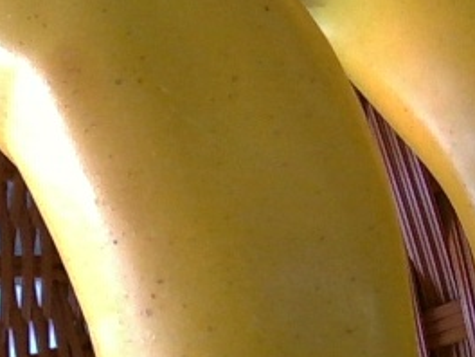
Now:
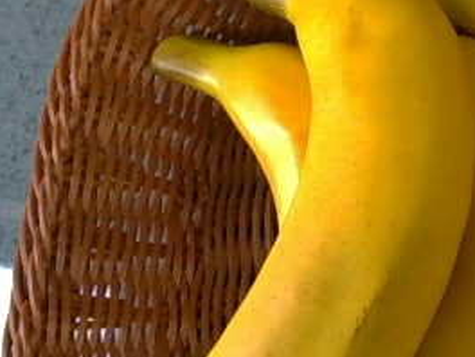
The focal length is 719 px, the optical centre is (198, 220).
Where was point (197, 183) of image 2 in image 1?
hidden
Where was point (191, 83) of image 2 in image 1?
hidden
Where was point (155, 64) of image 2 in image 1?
out of view
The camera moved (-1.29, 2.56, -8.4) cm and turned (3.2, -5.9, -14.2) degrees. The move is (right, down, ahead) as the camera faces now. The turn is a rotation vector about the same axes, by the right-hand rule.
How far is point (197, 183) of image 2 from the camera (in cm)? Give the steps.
Match in image 1: hidden, so can't triangulate
Estimated depth ≈ 27.0 cm
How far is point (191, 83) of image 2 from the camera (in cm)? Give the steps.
Match in image 1: hidden, so can't triangulate
Estimated depth ≈ 24.3 cm
